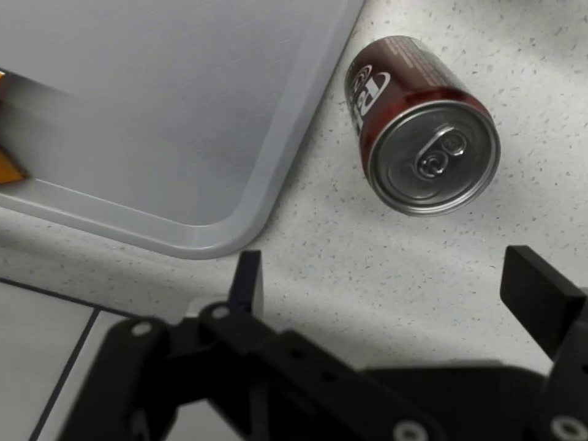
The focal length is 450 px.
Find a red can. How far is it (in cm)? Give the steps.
Pixel: (419, 131)
Opposite edges: (359, 139), (485, 107)
Apparent span = √((485 - 359)² + (139 - 107)²) = 130 px
True span ≈ 5.1 cm
Depth = focal length × true span / apparent span = 450 × 5.1 / 130 = 17.7 cm
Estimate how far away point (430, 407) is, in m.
0.08
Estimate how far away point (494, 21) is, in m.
0.25
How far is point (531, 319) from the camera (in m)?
0.14
